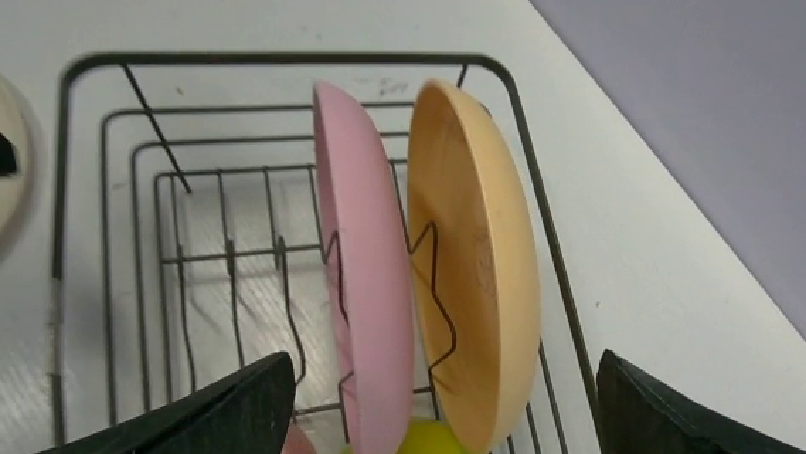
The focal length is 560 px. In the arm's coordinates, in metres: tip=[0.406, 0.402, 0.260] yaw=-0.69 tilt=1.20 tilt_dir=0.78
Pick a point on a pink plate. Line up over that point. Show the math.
Pink plate: at (369, 266)
Going straight down, the gripper lands at: (403, 403)
Error right in the picture ≈ -0.018 m
Error up in the picture ≈ 0.044 m
Picture right, in the arm's axes = (cos(yaw), sin(yaw)) = (cos(-0.69), sin(-0.69)) = (0.771, -0.637)
Picture up, in the arm's axes = (-sin(yaw), cos(yaw)) = (0.637, 0.771)
Move = error right × picture right + error up × picture up = -0.018 × (0.771, -0.637) + 0.044 × (0.637, 0.771) = (0.014, 0.045) m
Goal = tip + move = (0.406, 0.402) + (0.014, 0.045) = (0.420, 0.447) m
Length of the move = √(0.014² + 0.045²) = 0.047 m
Lined up before the move (within 0.02 m)? 0.047 ≥ 0.02, so no
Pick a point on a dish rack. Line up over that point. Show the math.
Dish rack: at (189, 247)
Going straight down, the gripper lands at: (403, 403)
Error right in the picture ≈ -0.129 m
Error up in the picture ≈ 0.122 m
Picture right, in the arm's axes = (cos(yaw), sin(yaw)) = (cos(-0.69), sin(-0.69)) = (0.771, -0.637)
Picture up, in the arm's axes = (-sin(yaw), cos(yaw)) = (0.637, 0.771)
Move = error right × picture right + error up × picture up = -0.129 × (0.771, -0.637) + 0.122 × (0.637, 0.771) = (-0.022, 0.176) m
Goal = tip + move = (0.406, 0.402) + (-0.022, 0.176) = (0.384, 0.578) m
Length of the move = √((-0.022)² + 0.176²) = 0.177 m
Lined up before the move (within 0.02 m)? 0.177 ≥ 0.02, so no
